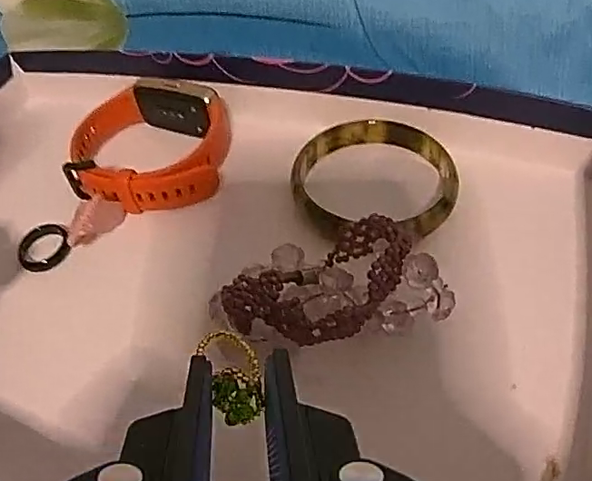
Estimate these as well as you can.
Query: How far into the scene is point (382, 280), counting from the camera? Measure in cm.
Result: 14.9 cm
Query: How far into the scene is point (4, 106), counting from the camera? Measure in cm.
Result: 26.7 cm
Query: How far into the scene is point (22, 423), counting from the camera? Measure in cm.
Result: 15.2 cm
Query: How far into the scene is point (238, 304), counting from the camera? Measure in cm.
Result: 15.8 cm
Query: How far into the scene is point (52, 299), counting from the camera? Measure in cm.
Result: 18.5 cm
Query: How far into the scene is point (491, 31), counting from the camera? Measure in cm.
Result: 23.8 cm
